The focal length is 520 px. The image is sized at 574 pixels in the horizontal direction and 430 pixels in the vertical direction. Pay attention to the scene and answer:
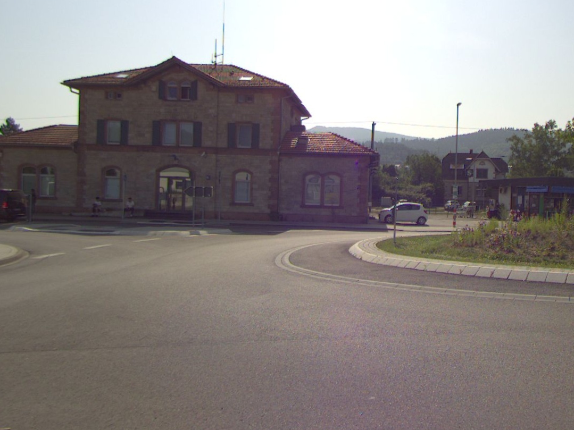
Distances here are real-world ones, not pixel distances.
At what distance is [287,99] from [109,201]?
1408 cm

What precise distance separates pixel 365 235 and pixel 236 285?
396 inches

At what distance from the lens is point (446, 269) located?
34.4 feet

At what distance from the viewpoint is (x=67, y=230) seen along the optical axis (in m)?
25.8

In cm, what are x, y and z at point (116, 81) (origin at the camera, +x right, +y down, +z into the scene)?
(-1118, -855, 3661)

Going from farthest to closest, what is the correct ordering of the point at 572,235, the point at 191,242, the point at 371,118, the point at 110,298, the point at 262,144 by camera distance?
the point at 371,118
the point at 262,144
the point at 191,242
the point at 572,235
the point at 110,298

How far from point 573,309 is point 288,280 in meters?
5.11

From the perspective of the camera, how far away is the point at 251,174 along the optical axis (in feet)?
118

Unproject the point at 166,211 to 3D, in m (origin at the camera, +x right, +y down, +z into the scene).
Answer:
(-7.64, -0.23, 35.22)

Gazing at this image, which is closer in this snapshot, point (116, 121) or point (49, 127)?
point (116, 121)

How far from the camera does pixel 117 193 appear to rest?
123 feet

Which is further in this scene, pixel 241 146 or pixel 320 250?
pixel 241 146

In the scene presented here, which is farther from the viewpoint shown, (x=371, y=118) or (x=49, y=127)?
(x=371, y=118)

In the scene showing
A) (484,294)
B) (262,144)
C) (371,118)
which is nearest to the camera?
(484,294)

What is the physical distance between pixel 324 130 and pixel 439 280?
97.2ft

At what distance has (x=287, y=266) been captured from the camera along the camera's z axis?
12815 millimetres

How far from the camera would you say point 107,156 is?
37561 mm

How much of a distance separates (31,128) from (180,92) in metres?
10.7

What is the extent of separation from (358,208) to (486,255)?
22.7 m

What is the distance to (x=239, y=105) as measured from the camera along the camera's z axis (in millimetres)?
35940

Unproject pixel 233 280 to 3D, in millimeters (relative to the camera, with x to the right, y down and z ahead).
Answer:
(-1004, 1237, 10455)

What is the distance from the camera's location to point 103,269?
12764mm

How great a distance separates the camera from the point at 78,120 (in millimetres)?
37836
